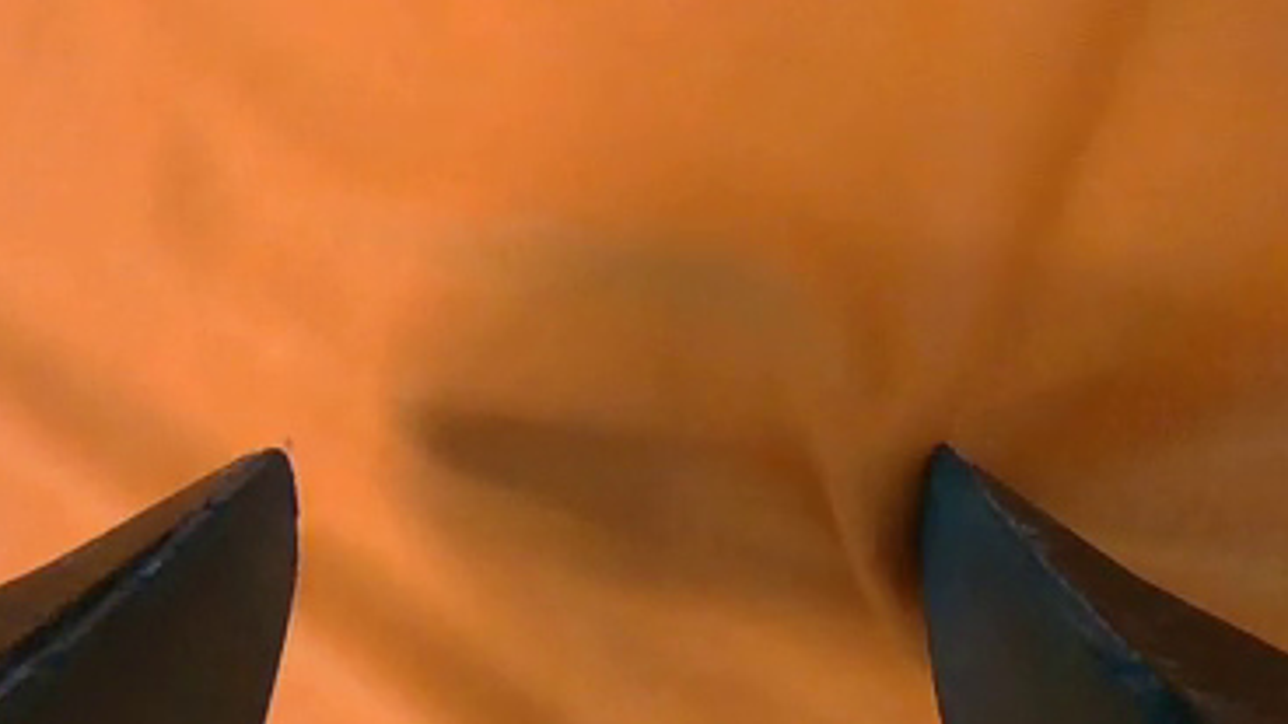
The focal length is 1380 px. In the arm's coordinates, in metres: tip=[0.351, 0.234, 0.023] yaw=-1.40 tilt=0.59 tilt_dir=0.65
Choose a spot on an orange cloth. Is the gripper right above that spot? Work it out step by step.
Orange cloth: pixel (628, 15)
Where the gripper would land: (635, 448)
Gap right in the picture ≈ 0.000 m
Gap up in the picture ≈ 0.050 m
Picture right, in the arm's axes = (cos(yaw), sin(yaw)) = (cos(-1.40), sin(-1.40)) = (0.170, -0.985)
Picture up, in the arm's axes = (-sin(yaw), cos(yaw)) = (0.985, 0.170)
Move = gap right * picture right + gap up * picture up = 0.000 * (0.170, -0.985) + 0.050 * (0.985, 0.170) = (0.049, 0.009) m
Goal = tip + move = (0.351, 0.234) + (0.049, 0.009) = (0.400, 0.243) m
Distance to move = sqrt(0.049^2 + 0.009^2) = 0.050 m
Lined up (within 0.02 m)? 0.050 >= 0.02, so no
